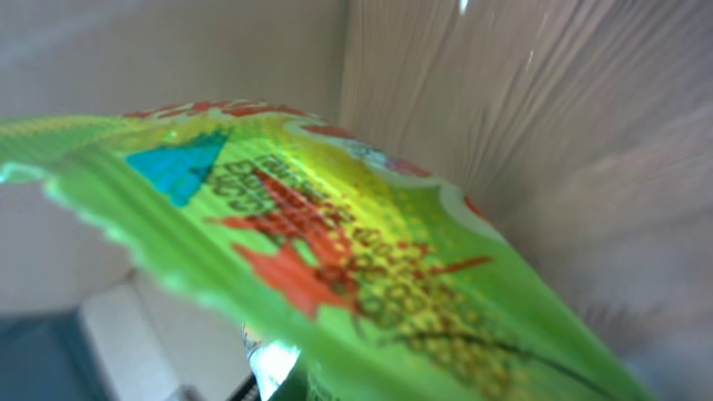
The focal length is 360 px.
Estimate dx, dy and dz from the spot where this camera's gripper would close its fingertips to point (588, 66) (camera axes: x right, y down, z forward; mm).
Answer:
(194, -144, 200)

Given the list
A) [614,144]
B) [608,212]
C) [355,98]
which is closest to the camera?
[614,144]

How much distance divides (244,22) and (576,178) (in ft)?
1.388

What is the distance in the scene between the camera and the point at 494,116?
1.369 feet

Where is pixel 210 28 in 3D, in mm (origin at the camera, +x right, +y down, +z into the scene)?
(-167, -199, 419)

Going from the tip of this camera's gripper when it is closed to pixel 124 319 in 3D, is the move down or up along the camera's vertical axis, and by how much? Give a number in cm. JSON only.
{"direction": "down", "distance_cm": 26.4}

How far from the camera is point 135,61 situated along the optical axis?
39.2 cm

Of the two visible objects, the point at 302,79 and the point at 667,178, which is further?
the point at 302,79

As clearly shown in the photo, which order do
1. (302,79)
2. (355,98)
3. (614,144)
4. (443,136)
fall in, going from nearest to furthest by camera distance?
(614,144)
(443,136)
(302,79)
(355,98)

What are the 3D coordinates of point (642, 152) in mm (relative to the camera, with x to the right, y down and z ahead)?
(242, -39, 300)

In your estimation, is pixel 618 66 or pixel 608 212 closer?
pixel 618 66

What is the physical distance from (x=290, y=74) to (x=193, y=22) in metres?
0.217

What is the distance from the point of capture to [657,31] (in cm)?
24.4

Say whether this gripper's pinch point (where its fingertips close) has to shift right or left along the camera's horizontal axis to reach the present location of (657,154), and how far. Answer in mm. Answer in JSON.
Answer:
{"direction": "right", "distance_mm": 247}

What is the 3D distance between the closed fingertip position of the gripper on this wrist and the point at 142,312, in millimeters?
997

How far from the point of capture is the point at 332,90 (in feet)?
2.448

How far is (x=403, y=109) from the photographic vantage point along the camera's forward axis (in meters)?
0.570

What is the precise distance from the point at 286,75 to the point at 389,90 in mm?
172

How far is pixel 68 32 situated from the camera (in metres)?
0.324

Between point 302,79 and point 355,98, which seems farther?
point 355,98

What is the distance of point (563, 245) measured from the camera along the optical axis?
17.66 inches

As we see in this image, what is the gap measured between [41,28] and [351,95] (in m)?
0.471

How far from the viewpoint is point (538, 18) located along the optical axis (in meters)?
0.306

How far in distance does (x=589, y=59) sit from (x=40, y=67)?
1.594ft

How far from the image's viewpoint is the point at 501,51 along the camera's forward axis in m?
0.356

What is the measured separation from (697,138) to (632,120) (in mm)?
43

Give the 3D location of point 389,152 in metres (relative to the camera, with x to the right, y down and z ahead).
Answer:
(0.070, -0.091, 0.706)
